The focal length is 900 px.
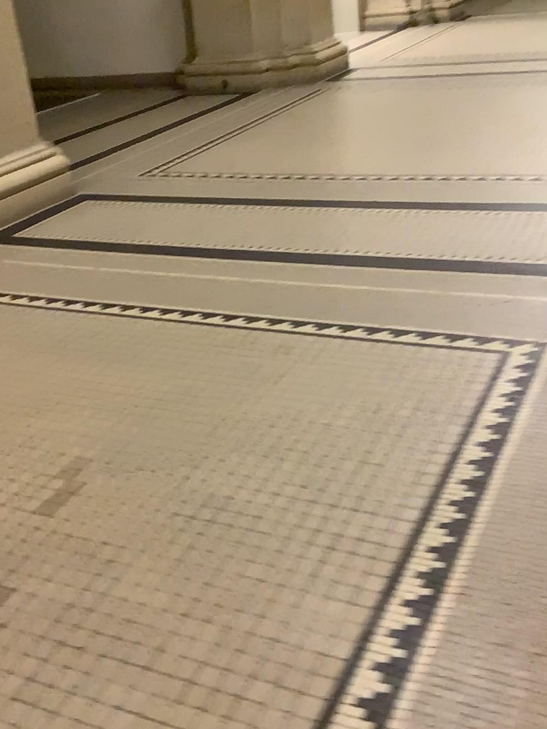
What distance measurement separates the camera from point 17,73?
427 cm

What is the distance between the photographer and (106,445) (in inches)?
85.9

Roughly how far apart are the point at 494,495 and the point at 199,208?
256 centimetres

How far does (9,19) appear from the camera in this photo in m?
4.15

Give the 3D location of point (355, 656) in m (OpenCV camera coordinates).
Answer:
(0.13, 0.47, 1.48)

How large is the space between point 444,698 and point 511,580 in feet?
1.00

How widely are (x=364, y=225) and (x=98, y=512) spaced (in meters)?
2.05

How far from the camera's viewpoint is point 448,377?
234cm

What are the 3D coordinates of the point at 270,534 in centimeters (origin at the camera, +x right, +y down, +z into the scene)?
(0, 34, 180)

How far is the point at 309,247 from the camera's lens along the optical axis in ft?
11.3

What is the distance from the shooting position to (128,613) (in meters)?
1.62

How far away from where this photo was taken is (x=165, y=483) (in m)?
2.00

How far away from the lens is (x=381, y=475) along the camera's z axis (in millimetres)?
1956

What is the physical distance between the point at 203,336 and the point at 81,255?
1080 millimetres

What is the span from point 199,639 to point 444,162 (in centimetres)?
328

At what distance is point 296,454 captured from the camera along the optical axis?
207 centimetres

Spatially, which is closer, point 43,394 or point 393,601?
point 393,601

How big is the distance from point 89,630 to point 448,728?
63 centimetres

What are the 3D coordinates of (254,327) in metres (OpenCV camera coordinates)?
(-0.06, -0.12, 2.77)
